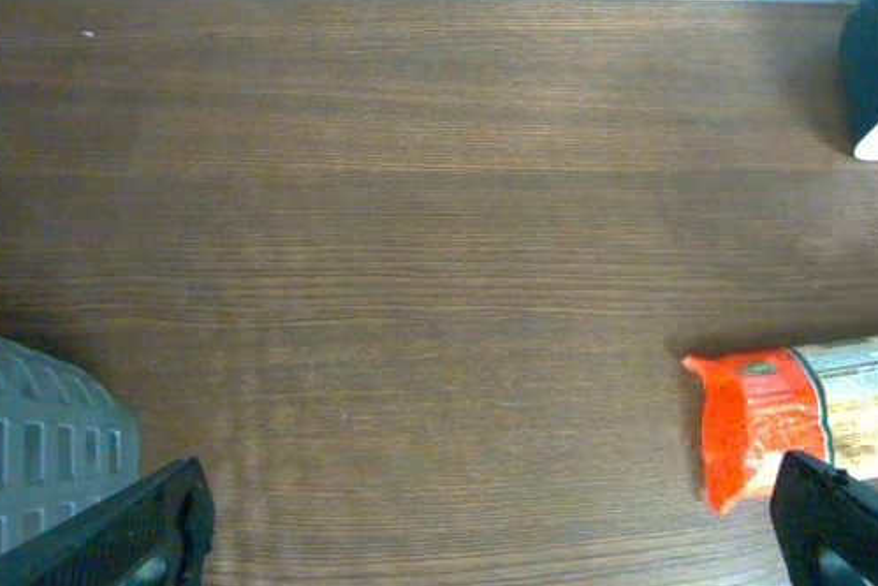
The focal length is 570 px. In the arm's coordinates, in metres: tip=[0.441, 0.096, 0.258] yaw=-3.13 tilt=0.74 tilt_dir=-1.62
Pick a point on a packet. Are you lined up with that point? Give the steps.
Packet: pixel (829, 423)
Going straight down, the gripper lands at: (468, 458)
Error right in the picture ≈ 0.211 m
Error up in the picture ≈ 0.023 m
Picture right, in the arm's axes = (cos(yaw), sin(yaw)) = (cos(-3.13), sin(-3.13)) = (-1.000, -0.012)
Picture up, in the arm's axes = (-sin(yaw), cos(yaw)) = (0.012, -1.000)
Move = error right × picture right + error up × picture up = 0.211 × (-1.000, -0.012) + 0.023 × (0.012, -1.000) = (-0.211, -0.026) m
New position = tip + move = (0.441, 0.096) + (-0.211, -0.026) = (0.230, 0.070) m
Length of the move = √((-0.211)² + (-0.026)²) = 0.213 m
Lined up (within 0.02 m)? 0.213 ≥ 0.02, so no
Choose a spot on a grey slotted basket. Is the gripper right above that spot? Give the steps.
Grey slotted basket: pixel (20, 442)
Going straight down, the gripper lands at: (468, 458)
Error right in the picture ≈ -0.178 m
Error up in the picture ≈ 0.005 m
Picture right, in the arm's axes = (cos(yaw), sin(yaw)) = (cos(-3.13), sin(-3.13)) = (-1.000, -0.012)
Picture up, in the arm's axes = (-sin(yaw), cos(yaw)) = (0.012, -1.000)
Move = error right × picture right + error up × picture up = -0.178 × (-1.000, -0.012) + 0.005 × (0.012, -1.000) = (0.178, -0.003) m
New position = tip + move = (0.441, 0.096) + (0.178, -0.003) = (0.619, 0.093) m
Length of the move = √(0.178² + (-0.003)²) = 0.178 m
Lined up (within 0.02 m)? 0.178 ≥ 0.02, so no
